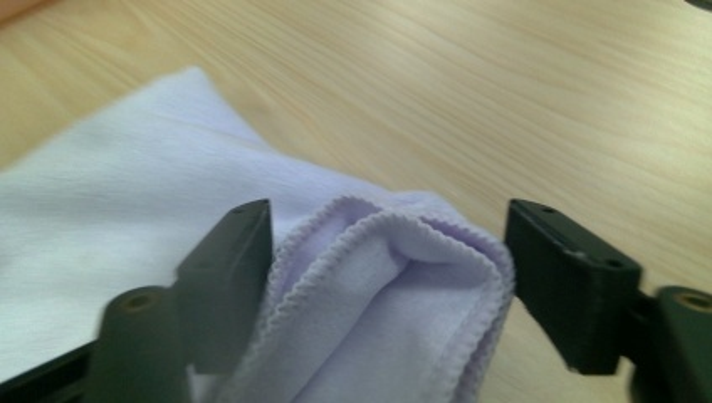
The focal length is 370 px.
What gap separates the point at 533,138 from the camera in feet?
0.595

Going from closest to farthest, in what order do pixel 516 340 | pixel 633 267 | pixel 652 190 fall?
pixel 633 267 → pixel 516 340 → pixel 652 190

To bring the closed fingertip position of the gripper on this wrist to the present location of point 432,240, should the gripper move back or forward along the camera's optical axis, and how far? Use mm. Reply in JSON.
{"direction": "back", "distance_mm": 20}

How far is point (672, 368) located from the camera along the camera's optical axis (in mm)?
51

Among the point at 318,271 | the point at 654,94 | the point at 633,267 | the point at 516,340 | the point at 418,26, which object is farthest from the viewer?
the point at 418,26

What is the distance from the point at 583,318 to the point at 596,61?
19.9cm

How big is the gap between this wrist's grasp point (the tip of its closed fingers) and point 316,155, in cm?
8.0

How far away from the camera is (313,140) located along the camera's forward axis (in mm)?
186

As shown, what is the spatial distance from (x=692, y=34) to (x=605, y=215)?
0.149 metres

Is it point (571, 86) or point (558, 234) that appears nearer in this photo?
point (558, 234)

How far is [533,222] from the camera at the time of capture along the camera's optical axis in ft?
0.275

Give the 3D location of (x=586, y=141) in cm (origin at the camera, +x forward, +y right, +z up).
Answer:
(17.9, 11.4, 2.9)

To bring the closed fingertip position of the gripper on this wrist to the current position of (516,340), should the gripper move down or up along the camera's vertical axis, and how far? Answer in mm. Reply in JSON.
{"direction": "down", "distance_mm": 45}

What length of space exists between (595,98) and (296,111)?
0.160 m

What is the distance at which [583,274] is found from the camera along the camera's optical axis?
0.216 ft

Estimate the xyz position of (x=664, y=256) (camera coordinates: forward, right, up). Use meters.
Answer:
(0.149, 0.127, -0.023)

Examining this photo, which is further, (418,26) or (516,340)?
(418,26)

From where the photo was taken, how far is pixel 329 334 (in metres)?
0.094

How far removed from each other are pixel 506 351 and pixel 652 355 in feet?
0.267

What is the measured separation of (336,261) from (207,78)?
6.63 inches

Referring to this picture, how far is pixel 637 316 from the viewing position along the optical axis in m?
0.063

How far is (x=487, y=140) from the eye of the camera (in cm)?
18.2

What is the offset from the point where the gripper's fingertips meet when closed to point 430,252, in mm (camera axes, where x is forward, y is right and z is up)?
(-18, 11, -7)

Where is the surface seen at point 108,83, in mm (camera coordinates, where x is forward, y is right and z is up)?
(215, -147, 70)

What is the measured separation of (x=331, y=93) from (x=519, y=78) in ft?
0.345

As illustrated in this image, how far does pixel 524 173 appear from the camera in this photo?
17.1 centimetres

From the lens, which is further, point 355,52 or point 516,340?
point 355,52
